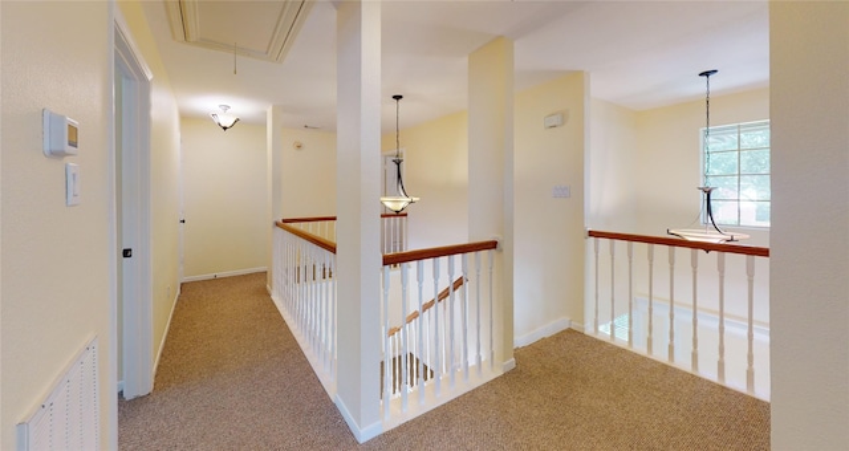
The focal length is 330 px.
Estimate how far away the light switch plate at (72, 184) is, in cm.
94.2
